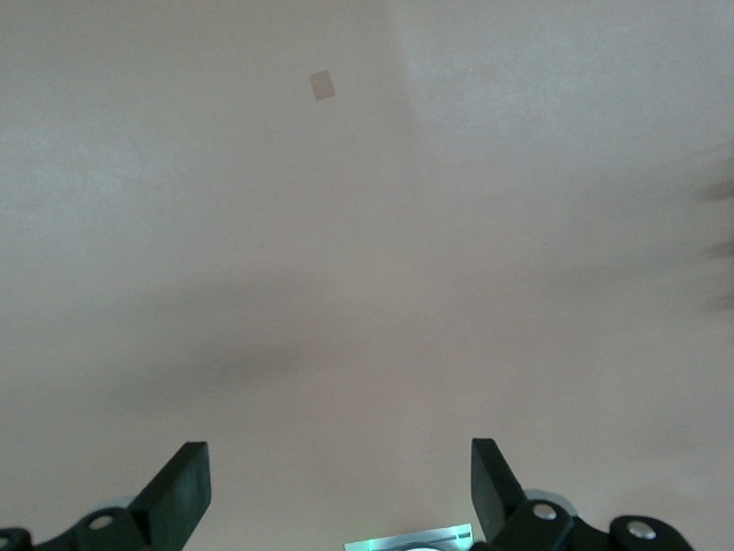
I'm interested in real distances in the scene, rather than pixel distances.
point-to-point distance pixel 149,269–pixel 329,258: 23 cm
nearer of pixel 127,510 and pixel 672,99: pixel 127,510
d(pixel 491,378, pixel 78,311): 56 cm
pixel 57,202–pixel 672,99 distance: 77 cm
camera depth of pixel 149,269: 57 cm
